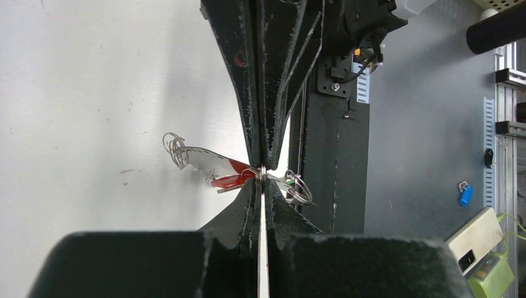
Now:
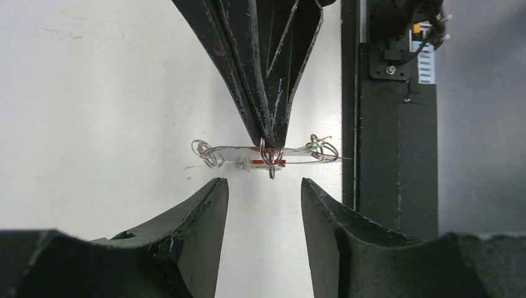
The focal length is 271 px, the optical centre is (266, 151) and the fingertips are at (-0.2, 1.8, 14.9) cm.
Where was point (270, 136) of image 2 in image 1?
[272, 158]
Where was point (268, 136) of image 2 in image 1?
[270, 158]
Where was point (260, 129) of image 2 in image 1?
[262, 150]
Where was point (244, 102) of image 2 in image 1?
[254, 121]
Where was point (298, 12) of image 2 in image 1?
[310, 39]
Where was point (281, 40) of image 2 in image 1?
[296, 62]
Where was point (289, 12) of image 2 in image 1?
[305, 35]
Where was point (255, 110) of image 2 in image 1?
[264, 131]
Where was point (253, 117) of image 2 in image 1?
[259, 138]
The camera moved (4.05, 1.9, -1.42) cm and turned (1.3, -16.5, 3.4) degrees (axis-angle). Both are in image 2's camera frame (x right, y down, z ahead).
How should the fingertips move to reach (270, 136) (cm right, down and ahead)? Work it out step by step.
Match in image 1: (272, 158)
Lens distortion: small
Corrected for the turn = (272, 158) rotated by (-1.3, 16.5, -3.4) degrees = (353, 162)
Shift in x = 353 - 270 = 83 px
Pixels from centre = 353 - 266 = 87 px
Depth = (focal length × move right - pixels from centre × move ahead) / shift = (271 × 4.05 - 87 × (-1.42)) / 83 = (1097.55 - (-123.54)) / 83 = 1221.09 / 83 = 14.7 cm
Right of the camera = (x - centre x) × depth / focal length = (270 - 266) × 14.7 / 271 = 0.2 cm
Down from the camera = (y - centre y) × depth / focal length = (136 - 151) × 14.7 / 271 = -0.8 cm
From the fingertips = (right, down, depth) - fingertips = (0.2, -0.8, 14.7) - (-0.2, 1.8, 14.9) = (0.4, -2.6, -0.2) cm
Between the fingers? no
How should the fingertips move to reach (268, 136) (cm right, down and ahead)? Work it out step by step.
Match in image 1: (270, 158)
Lens distortion: small
Corrected for the turn = (270, 158) rotated by (-1.3, 16.5, -3.4) degrees = (351, 162)
Shift in x = 351 - 268 = 83 px
Pixels from centre = 351 - 266 = 85 px
Depth = (focal length × move right - pixels from centre × move ahead) / shift = (271 × 4.05 - 85 × (-1.42)) / 83 = (1097.55 - (-120.7)) / 83 = 1218.25 / 83 = 14.7 cm
Right of the camera = (x - centre x) × depth / focal length = (268 - 266) × 14.7 / 271 = 0.1 cm
Down from the camera = (y - centre y) × depth / focal length = (136 - 151) × 14.7 / 271 = -0.8 cm
From the fingertips = (right, down, depth) - fingertips = (0.1, -0.8, 14.7) - (-0.2, 1.8, 14.9) = (0.3, -2.6, -0.2) cm
Between the fingers? no
